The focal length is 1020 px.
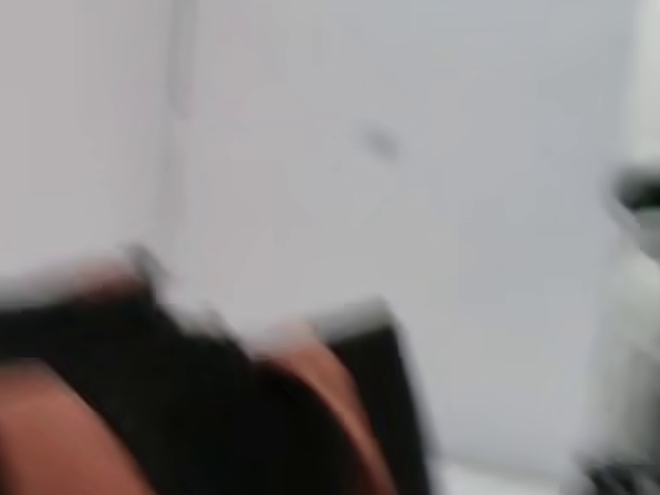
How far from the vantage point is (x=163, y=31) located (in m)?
0.916

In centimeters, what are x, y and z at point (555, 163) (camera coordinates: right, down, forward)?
(18.0, -6.7, 83.8)

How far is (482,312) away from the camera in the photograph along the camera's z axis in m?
0.861

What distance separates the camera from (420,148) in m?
0.868

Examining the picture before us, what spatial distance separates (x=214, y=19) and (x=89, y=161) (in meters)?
0.184

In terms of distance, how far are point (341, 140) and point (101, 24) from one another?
0.727ft

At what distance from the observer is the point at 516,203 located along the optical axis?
848 millimetres

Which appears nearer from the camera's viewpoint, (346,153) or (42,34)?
(42,34)

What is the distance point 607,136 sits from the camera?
2.706ft

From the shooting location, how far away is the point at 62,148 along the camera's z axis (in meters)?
0.784

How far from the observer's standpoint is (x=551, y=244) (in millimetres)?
842

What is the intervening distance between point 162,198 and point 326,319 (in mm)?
190

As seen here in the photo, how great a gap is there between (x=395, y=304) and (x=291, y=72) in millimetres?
221

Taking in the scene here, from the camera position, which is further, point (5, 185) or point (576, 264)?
point (576, 264)

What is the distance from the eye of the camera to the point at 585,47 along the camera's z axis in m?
0.825

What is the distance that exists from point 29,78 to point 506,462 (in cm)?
48.9

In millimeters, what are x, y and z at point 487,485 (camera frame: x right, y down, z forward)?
(122, 185, 797)

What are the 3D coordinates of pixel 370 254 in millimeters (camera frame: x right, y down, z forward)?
(35, 6, 886)

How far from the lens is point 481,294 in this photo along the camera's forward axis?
861mm

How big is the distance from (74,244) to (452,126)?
0.325 m

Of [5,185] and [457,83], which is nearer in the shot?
[5,185]
